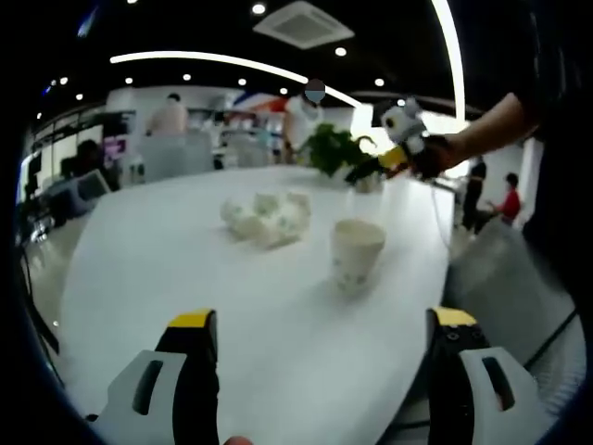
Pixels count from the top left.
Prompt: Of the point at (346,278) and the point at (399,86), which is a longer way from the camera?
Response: The point at (399,86).

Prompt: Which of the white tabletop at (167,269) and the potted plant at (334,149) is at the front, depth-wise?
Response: The white tabletop.

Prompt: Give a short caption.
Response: Gripper view of an office table

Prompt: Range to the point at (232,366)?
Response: 14.9 cm.

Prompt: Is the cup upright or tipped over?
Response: Upright

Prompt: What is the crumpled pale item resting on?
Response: The crumpled pale item is resting on the white table.

